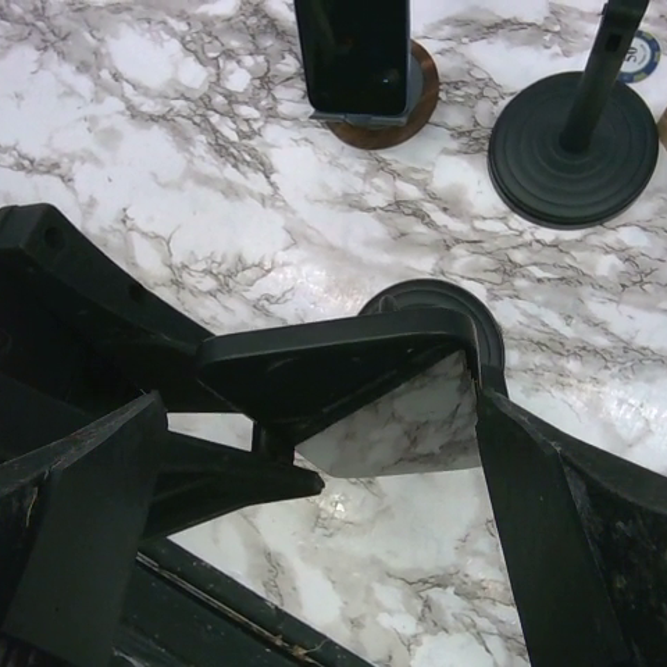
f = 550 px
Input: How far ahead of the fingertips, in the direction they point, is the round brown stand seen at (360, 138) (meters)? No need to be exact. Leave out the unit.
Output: 0.31
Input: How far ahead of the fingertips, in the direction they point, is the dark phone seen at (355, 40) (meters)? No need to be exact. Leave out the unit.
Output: 0.28
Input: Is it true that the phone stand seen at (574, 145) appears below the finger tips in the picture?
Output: Nope
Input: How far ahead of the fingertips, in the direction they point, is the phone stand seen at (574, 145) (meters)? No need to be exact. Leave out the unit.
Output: 0.25
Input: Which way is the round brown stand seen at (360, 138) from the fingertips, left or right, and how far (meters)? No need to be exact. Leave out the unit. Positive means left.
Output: -0.02
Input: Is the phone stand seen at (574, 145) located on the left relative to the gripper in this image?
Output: Nope
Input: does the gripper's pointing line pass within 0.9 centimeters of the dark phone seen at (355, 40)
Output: Nope
